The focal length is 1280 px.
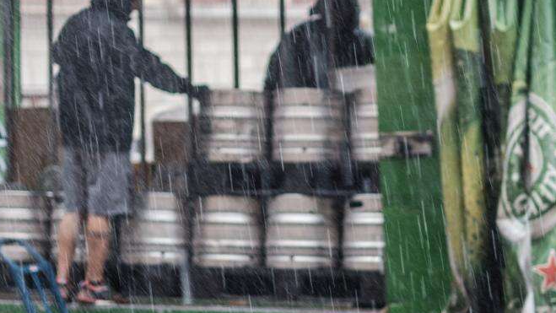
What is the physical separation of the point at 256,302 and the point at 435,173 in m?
1.22

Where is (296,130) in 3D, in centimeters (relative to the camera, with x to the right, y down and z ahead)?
(10, -14, 702)

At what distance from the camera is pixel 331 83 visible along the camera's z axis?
25.2 ft

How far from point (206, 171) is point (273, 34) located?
2525 cm

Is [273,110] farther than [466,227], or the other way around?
[273,110]

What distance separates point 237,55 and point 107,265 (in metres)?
2.29

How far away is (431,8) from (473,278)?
130cm

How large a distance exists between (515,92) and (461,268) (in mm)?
867

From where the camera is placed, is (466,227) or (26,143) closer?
(466,227)

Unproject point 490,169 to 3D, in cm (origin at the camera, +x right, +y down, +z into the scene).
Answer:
(100, 6, 603)

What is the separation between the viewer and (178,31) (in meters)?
32.3

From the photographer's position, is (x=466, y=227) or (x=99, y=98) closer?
(x=466, y=227)

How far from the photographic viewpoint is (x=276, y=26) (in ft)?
105

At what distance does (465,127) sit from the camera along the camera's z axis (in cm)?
599

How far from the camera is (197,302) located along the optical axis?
6.74m

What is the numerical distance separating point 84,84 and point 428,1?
2109 mm

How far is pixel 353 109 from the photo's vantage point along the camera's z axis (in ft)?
23.1

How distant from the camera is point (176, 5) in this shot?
3255 centimetres

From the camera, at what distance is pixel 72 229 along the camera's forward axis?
7.02 meters

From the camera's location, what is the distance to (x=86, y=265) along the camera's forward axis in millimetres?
7143

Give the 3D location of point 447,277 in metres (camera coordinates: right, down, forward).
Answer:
(0.82, 0.58, 6.16)
